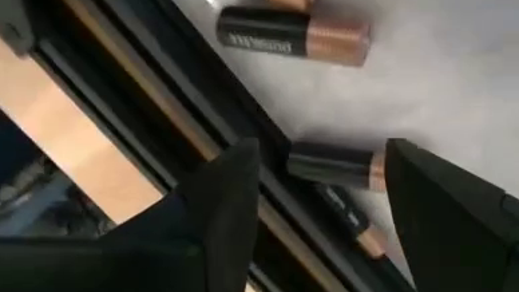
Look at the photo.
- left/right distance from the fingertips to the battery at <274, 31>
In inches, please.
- Left 0.4 inches.
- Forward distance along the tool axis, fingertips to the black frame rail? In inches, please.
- About 2.9 inches.
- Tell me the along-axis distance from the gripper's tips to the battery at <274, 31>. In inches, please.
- About 1.5 inches.
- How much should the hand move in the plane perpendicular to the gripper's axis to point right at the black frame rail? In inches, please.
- Left 3.2 inches and up 0.7 inches.
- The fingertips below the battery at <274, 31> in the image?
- Yes.
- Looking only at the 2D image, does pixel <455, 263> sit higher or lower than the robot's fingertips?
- Lower.
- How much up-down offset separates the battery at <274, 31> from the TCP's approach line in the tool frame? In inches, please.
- Up 0.9 inches.
